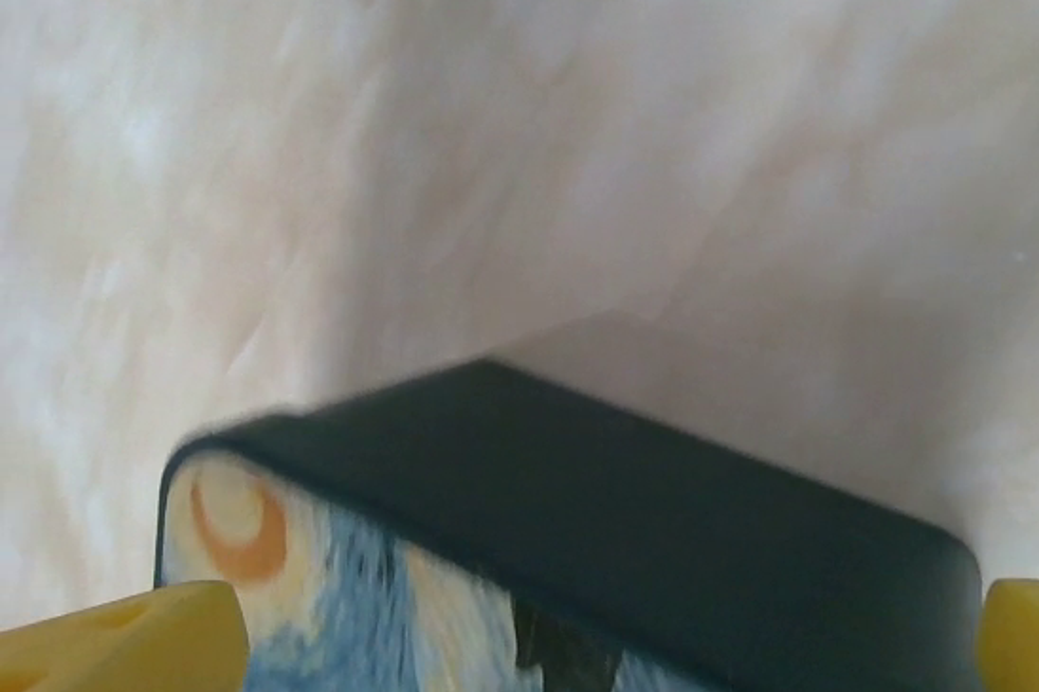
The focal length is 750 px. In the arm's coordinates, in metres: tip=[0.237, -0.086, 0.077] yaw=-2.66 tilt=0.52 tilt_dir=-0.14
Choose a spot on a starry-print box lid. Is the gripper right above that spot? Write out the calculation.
Starry-print box lid: pixel (730, 592)
Where the gripper would land: (655, 567)
Error right in the picture ≈ 0.012 m
Error up in the picture ≈ -0.001 m
Picture right, in the arm's axes = (cos(yaw), sin(yaw)) = (cos(-2.66), sin(-2.66)) = (-0.886, -0.463)
Picture up, in the arm's axes = (-sin(yaw), cos(yaw)) = (0.463, -0.886)
Move = error right * picture right + error up * picture up = 0.012 * (-0.886, -0.463) + (-0.001) * (0.463, -0.886) = (-0.011, -0.005) m
Target = tip + move = (0.237, -0.086) + (-0.011, -0.005) = (0.226, -0.091) m
Length of the move = sqrt((-0.011)^2 + (-0.005)^2) = 0.012 m
Lined up (within 0.02 m)? 0.012 < 0.02, so yes
